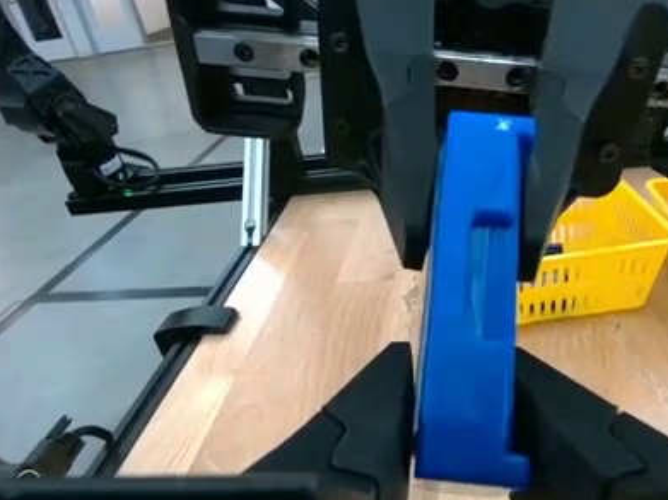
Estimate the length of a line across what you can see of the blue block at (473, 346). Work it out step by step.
True size ~ 6.2 cm
Opposite edges: (472, 483), (477, 113)
Size in the image = sqrt((477 - 472)**2 + (483 - 113)**2) = 370 px
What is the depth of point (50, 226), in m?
2.755
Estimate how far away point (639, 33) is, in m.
0.133
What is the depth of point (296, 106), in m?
0.183
